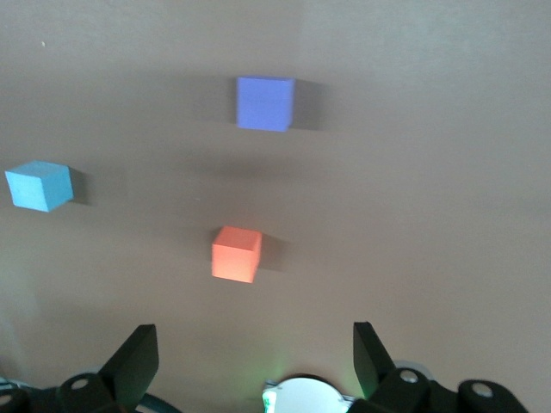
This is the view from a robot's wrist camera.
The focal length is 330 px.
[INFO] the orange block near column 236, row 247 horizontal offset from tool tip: left 49 mm
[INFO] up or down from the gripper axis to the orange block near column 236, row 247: down
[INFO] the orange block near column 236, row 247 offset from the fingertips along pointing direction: 339 mm
